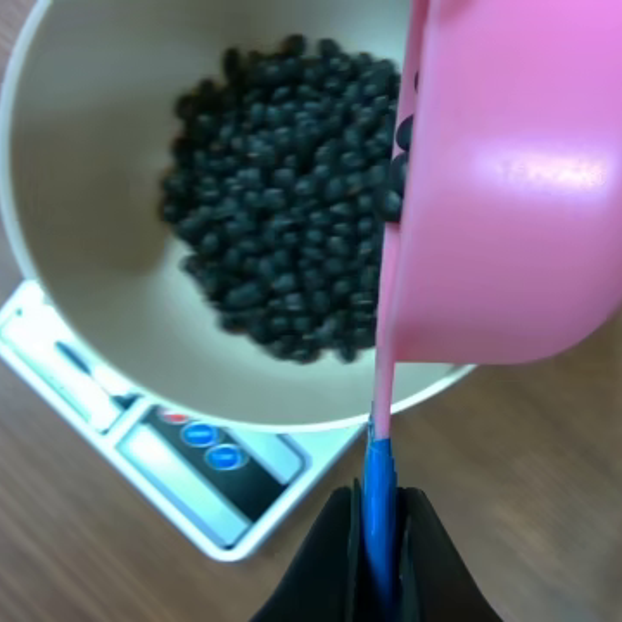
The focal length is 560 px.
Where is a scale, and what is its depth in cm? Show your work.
Pixel: (225, 477)
Endpoints: (17, 374), (300, 497)
Span in pixels = √((300 − 17)² + (497 − 374)²) = 309 px
True span ≈ 13.7 cm
Depth = focal length × true span / span in pixels = 560 × 13.7 / 309 = 24.8 cm
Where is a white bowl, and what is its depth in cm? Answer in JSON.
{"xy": [111, 54], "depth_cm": 18.7}
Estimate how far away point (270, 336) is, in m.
0.207
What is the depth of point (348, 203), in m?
0.200
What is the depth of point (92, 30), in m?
0.177
